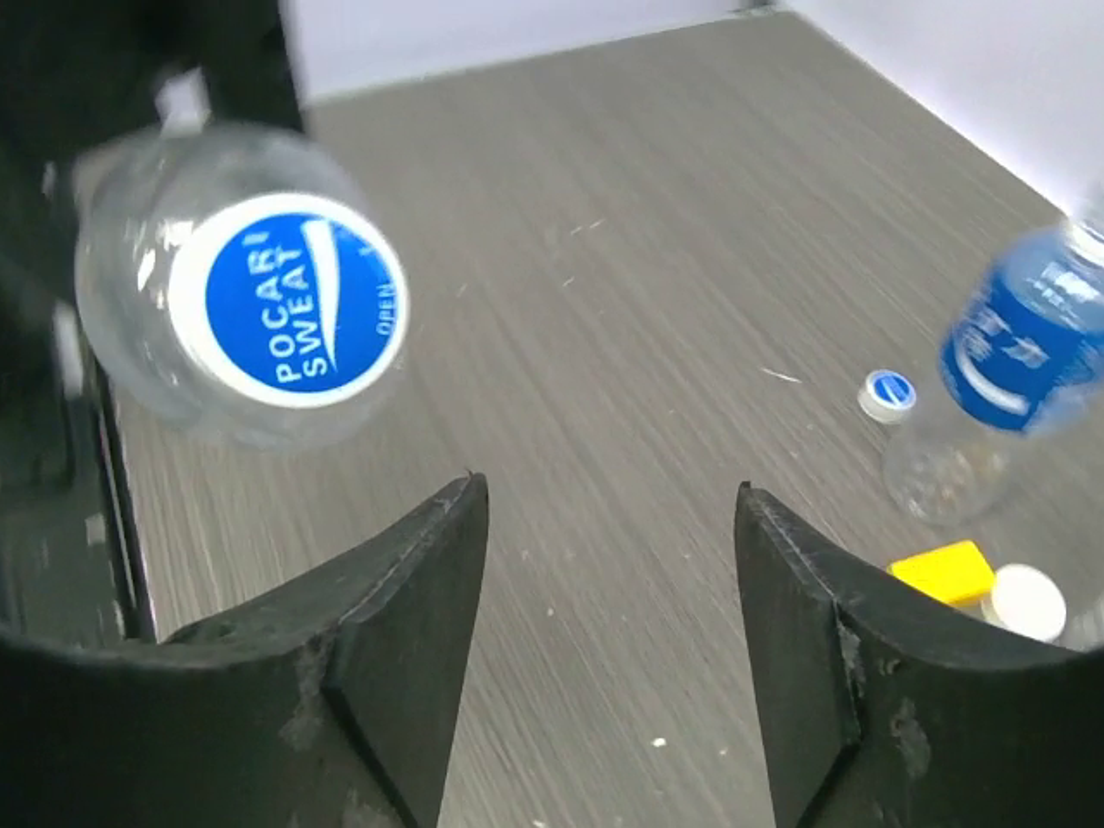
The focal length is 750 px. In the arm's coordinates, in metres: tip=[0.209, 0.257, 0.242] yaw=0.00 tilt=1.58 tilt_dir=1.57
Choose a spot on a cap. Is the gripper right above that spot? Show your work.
Cap: pixel (1022, 608)
Going straight down, the gripper lands at: (575, 790)
Offset right in the image: about 0.225 m
Offset up in the image: about 0.086 m
Image right, in the arm's axes = (cos(yaw), sin(yaw)) = (cos(0.00), sin(0.00)) = (1.000, 0.000)
Image up, in the arm's axes = (-sin(yaw), cos(yaw)) = (0.000, 1.000)
Move = offset right * image right + offset up * image up = 0.225 * (1.000, 0.000) + 0.086 * (0.000, 1.000) = (0.225, 0.086) m
Target = tip + move = (0.209, 0.257) + (0.225, 0.086) = (0.434, 0.343) m
Distance to move = sqrt(0.225^2 + 0.086^2) = 0.241 m
Lined up (within 0.02 m)? 0.241 >= 0.02, so no
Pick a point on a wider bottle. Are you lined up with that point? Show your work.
Wider bottle: pixel (1041, 337)
Going straight down, the gripper lands at: (575, 790)
Offset right in the image: about 0.175 m
Offset up in the image: about 0.131 m
Image right, in the arm's axes = (cos(yaw), sin(yaw)) = (cos(0.00), sin(0.00)) = (1.000, 0.000)
Image up, in the arm's axes = (-sin(yaw), cos(yaw)) = (0.000, 1.000)
Move = offset right * image right + offset up * image up = 0.175 * (1.000, 0.000) + 0.131 * (0.000, 1.000) = (0.175, 0.131) m
Target = tip + move = (0.209, 0.257) + (0.175, 0.131) = (0.384, 0.388) m
Distance to move = sqrt(0.175^2 + 0.131^2) = 0.219 m
Lined up (within 0.02 m)? 0.219 >= 0.02, so no
